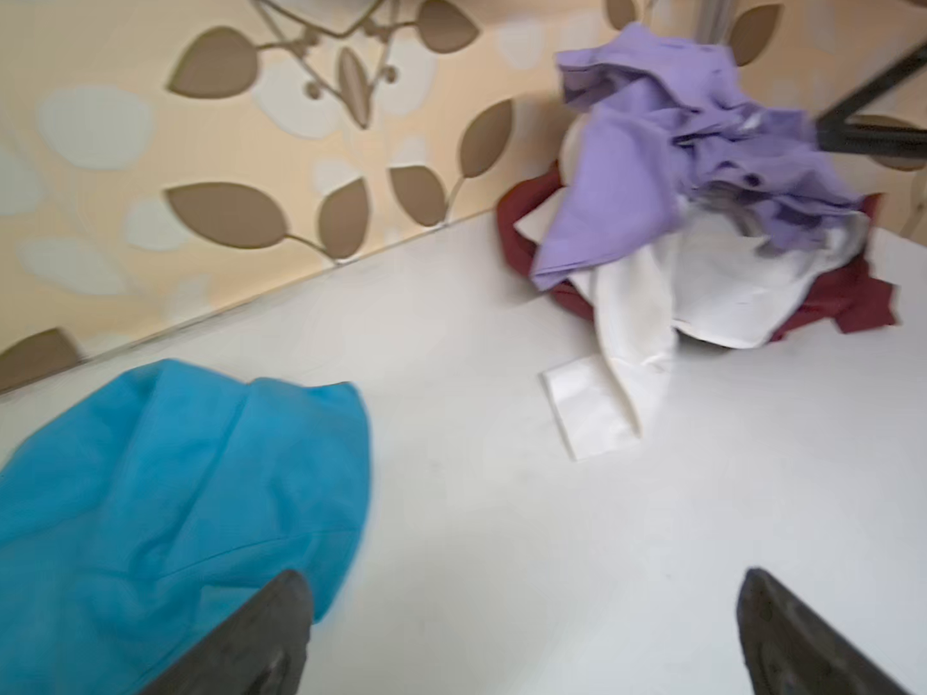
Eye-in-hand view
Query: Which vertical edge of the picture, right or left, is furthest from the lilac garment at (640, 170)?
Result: left
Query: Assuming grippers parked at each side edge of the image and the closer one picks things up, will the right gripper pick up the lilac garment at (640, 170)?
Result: yes
